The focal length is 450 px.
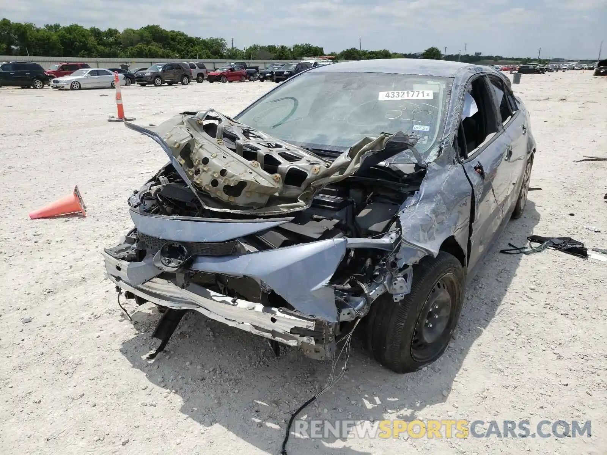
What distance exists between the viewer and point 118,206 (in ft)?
19.2

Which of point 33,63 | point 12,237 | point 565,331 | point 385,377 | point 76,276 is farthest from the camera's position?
point 33,63

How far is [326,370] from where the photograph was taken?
9.78 feet

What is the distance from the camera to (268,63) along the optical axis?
2347 inches

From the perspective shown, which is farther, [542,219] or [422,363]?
[542,219]

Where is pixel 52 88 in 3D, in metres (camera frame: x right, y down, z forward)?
(-14.64, -8.14, 26.44)

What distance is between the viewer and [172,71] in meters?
30.4

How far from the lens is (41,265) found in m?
4.30

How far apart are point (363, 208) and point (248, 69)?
3959cm

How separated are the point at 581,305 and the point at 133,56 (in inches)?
2670

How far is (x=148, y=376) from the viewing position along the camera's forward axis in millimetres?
2932

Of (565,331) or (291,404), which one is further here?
(565,331)

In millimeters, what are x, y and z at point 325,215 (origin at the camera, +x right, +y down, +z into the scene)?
(139, -75, 2844)

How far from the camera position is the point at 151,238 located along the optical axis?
8.91ft

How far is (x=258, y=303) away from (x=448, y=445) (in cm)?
128

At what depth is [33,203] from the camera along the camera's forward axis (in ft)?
19.4

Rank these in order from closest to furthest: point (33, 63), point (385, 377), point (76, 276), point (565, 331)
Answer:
point (385, 377) < point (565, 331) < point (76, 276) < point (33, 63)

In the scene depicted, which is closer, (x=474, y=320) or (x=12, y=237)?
(x=474, y=320)

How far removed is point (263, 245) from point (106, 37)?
85708 millimetres

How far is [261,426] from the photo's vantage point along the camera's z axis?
2.54 metres

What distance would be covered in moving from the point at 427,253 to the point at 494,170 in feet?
4.87

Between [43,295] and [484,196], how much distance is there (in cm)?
366

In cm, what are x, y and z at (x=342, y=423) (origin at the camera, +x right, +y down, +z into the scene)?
(22, 111, 257)
